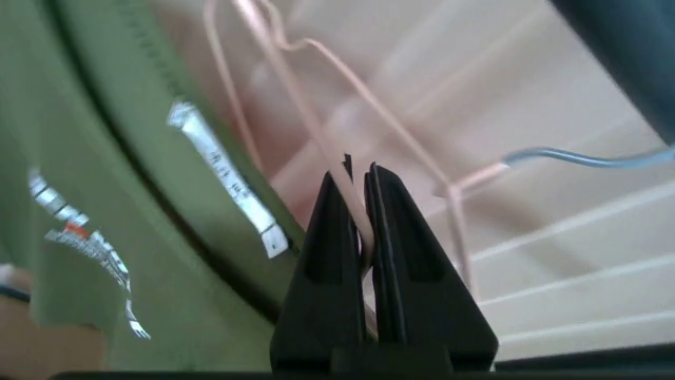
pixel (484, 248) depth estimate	0.616 meters.
